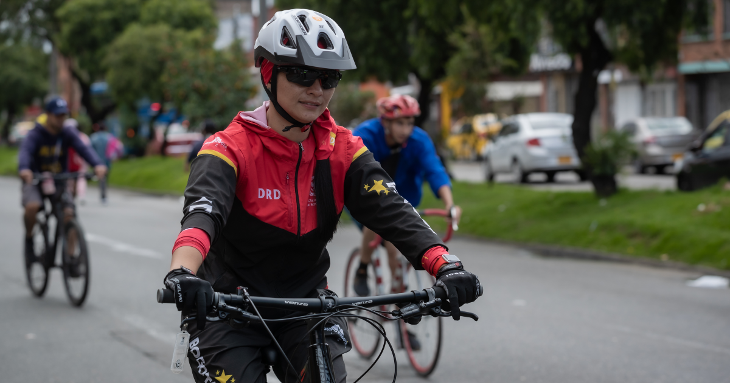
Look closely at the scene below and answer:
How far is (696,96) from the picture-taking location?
111 feet

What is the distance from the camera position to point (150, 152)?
123 feet

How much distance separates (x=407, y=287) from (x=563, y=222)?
7.86 meters

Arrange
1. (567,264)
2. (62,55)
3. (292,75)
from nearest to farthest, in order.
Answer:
(292,75) → (567,264) → (62,55)

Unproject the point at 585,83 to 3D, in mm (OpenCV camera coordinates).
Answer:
(3784, -1853, 14523)

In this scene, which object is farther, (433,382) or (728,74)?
(728,74)

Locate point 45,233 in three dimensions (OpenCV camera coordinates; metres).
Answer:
(-3.21, 0.42, 8.49)

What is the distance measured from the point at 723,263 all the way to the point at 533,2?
16.1 feet

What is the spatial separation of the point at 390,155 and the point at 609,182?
9.35 meters

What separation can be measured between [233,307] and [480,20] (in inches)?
525

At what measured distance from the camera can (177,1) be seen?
1446 inches

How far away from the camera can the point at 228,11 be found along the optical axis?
76.2 m

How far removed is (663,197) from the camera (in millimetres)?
13391

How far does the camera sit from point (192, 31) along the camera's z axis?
1391 inches

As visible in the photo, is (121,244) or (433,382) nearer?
(433,382)

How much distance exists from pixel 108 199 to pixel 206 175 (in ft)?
72.6

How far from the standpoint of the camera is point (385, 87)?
4903cm

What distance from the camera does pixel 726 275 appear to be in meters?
9.74

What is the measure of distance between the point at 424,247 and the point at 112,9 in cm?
3843

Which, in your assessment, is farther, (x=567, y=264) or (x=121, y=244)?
(x=121, y=244)

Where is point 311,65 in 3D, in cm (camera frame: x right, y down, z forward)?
(-17, -40, 270)

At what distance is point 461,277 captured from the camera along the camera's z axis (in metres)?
2.60

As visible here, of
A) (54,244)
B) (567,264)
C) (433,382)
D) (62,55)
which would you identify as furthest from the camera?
(62,55)
